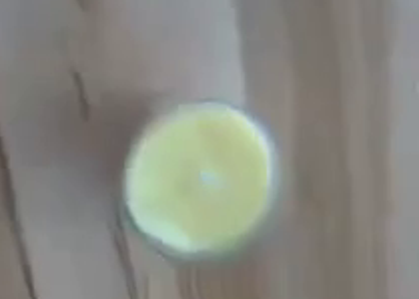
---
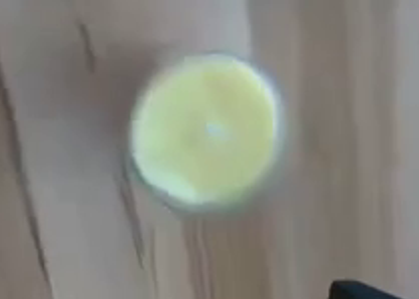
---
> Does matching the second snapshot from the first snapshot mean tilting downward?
yes
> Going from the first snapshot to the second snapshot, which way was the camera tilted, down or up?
down
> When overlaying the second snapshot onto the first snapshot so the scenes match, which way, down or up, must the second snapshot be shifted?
down
